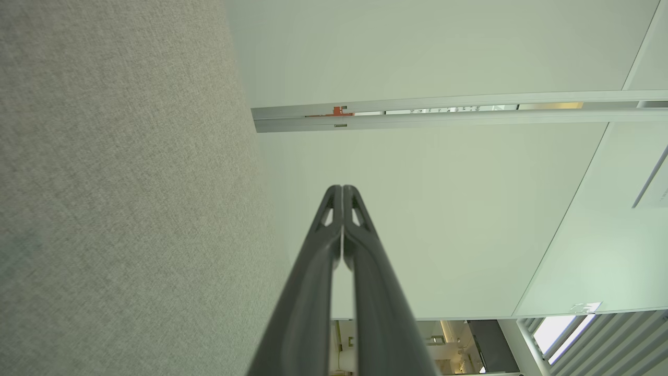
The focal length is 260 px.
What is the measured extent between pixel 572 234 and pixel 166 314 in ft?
4.01

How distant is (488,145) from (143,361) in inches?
32.98

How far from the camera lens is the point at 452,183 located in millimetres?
799

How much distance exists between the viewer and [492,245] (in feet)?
3.06

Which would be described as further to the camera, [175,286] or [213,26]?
[213,26]

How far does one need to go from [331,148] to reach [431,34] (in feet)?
1.24

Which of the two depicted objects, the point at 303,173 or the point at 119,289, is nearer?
the point at 119,289

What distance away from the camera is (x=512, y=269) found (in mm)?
974

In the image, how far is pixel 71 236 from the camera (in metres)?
0.13

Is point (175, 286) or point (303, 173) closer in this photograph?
point (175, 286)

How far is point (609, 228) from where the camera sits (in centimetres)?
86.5

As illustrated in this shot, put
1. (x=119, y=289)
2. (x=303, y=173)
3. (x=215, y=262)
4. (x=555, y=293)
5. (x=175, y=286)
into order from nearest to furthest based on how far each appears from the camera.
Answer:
(x=119, y=289) < (x=175, y=286) < (x=215, y=262) < (x=303, y=173) < (x=555, y=293)

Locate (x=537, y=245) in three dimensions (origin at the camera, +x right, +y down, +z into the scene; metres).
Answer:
(0.751, 0.259, 0.918)

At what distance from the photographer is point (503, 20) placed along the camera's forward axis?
554 mm

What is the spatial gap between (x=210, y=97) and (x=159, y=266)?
0.557ft

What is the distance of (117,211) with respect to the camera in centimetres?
15.4

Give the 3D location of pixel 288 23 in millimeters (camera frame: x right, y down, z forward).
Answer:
(-109, -360, 589)

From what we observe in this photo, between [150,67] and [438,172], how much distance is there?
75.2 cm

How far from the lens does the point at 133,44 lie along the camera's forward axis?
169mm

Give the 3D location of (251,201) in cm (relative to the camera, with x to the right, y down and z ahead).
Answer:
(-11.8, 3.5, 35.7)

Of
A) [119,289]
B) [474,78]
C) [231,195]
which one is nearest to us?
[119,289]

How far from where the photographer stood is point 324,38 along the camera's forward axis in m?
0.60

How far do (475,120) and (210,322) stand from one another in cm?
74.0
